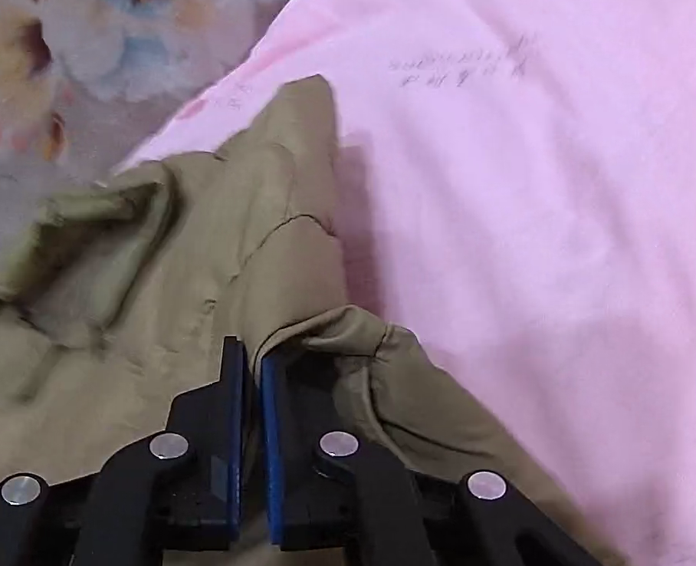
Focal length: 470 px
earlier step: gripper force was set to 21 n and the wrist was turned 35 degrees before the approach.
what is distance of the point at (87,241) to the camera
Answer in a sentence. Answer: Seen from the camera, the point at (87,241) lies at a depth of 0.284 metres.
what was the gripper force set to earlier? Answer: 21 n
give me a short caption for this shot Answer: a robot gripper pinches a piece of khaki clothing on pink fabric.
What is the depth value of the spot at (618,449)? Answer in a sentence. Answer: The range from the camera to the spot at (618,449) is 0.132 metres.
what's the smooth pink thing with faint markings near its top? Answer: a pink cloth or sheet
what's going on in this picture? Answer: a black gripper with blue pads is closing on a fold of an olive-brown garment that's lying on a pink sheet.
